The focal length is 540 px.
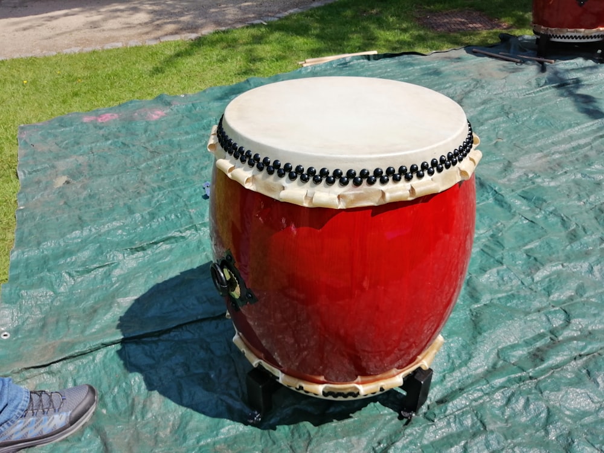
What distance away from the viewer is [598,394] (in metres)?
1.85

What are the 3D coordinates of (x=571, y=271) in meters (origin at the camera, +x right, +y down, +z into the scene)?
(1.19, 0.20, 2.36)

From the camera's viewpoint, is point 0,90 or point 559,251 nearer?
point 559,251

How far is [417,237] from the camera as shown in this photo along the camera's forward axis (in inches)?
52.6

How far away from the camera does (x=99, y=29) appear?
21.3 ft

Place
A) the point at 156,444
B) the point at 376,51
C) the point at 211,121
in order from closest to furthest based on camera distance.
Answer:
the point at 156,444
the point at 211,121
the point at 376,51

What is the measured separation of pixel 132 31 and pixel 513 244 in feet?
17.9

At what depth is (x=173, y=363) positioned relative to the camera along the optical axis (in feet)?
6.63

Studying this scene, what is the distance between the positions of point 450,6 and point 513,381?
615 centimetres

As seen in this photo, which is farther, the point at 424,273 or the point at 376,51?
the point at 376,51

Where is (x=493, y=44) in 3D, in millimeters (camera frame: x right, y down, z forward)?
(1768, -1674, 4941)

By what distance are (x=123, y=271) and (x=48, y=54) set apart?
4230 mm

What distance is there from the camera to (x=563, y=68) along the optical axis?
410 cm

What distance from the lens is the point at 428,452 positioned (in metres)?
1.71

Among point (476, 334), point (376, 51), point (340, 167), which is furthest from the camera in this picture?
point (376, 51)

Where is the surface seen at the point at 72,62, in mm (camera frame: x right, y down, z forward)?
(-2267, -1622, 5301)

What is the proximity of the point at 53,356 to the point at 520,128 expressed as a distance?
2.94 metres

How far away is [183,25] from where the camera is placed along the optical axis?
6.56 meters

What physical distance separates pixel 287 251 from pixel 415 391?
74 cm

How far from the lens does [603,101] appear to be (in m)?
3.66

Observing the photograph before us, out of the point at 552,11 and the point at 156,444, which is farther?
the point at 552,11

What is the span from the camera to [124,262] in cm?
246

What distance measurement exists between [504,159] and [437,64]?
5.09ft
